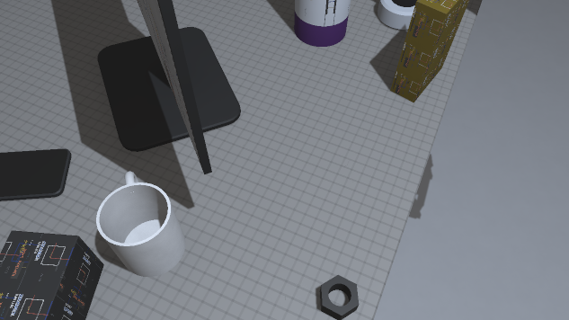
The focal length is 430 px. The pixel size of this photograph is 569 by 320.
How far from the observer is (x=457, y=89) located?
178.1cm

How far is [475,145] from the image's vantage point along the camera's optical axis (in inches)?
63.40

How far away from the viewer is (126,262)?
1.501 ft

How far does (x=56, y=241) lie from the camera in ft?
1.40

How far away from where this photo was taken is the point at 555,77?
1.83 metres

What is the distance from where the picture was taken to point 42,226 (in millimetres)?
521

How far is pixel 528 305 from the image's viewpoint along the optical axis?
4.120 feet

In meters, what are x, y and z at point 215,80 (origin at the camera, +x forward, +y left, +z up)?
(0.653, 0.102, 0.118)

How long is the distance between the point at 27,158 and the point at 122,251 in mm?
239

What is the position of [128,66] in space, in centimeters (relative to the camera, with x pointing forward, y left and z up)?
(66.8, 23.4, 14.0)

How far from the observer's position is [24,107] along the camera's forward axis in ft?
2.07

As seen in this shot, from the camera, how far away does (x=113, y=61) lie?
0.68 m

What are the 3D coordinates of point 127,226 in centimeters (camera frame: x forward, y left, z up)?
(50.2, 18.1, -7.7)

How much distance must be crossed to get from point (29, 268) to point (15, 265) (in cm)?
1.4

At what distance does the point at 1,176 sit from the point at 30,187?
0.142ft
